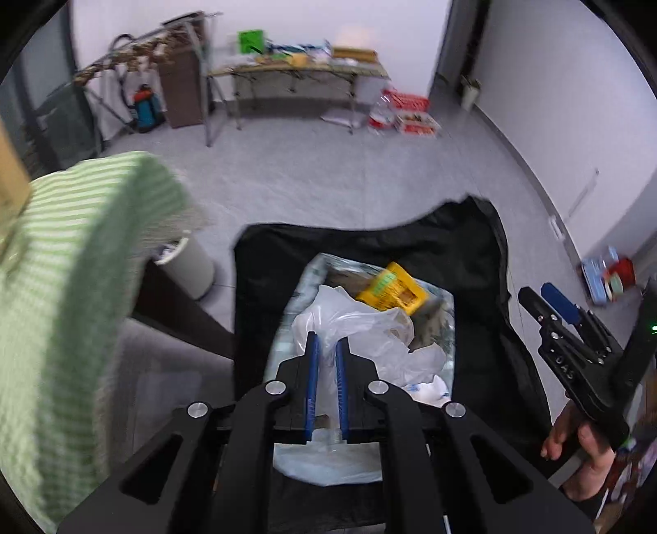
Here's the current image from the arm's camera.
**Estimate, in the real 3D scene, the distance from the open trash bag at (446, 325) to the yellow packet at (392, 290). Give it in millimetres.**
Just about 88 millimetres.

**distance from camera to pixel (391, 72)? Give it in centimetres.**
I'd estimate 142.9 centimetres.

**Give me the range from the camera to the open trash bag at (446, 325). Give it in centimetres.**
I'd say 30.2 centimetres.

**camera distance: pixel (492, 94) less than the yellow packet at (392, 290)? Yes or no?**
no

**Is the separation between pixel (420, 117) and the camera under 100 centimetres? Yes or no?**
no

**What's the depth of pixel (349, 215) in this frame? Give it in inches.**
Its depth is about 45.3 inches.

